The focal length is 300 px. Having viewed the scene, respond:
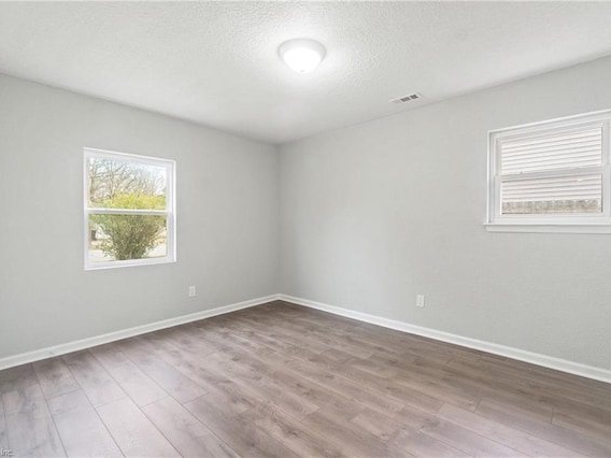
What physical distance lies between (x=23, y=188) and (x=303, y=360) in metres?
2.94

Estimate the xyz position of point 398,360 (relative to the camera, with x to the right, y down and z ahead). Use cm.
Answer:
(85, 120, 274)

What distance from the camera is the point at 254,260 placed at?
4707 millimetres

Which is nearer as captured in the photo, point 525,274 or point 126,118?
point 525,274

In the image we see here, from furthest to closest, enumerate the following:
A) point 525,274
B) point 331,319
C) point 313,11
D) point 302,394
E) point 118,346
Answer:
point 331,319, point 118,346, point 525,274, point 302,394, point 313,11

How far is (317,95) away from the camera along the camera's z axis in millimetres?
3089

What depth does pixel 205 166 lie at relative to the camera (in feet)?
13.5

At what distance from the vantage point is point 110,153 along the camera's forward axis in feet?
11.0

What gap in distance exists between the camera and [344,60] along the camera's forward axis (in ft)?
7.96

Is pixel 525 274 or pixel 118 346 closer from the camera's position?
pixel 525 274

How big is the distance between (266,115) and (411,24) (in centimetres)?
207

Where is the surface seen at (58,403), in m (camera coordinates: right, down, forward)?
(-1.69, 1.20, 2.17)

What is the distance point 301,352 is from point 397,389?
1.03 metres

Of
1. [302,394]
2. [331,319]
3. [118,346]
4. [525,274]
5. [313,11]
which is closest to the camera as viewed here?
[313,11]

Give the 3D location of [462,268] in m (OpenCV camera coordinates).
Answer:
(1.61, 0.40, 3.04)

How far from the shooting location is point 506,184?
282 centimetres

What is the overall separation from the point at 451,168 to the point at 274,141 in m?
2.76

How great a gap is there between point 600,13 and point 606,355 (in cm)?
244

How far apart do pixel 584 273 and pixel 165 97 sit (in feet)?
13.7

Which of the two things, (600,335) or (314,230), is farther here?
(314,230)

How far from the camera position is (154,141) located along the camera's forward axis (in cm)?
364

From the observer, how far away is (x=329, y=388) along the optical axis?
2.29 metres

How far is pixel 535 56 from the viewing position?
89.6 inches
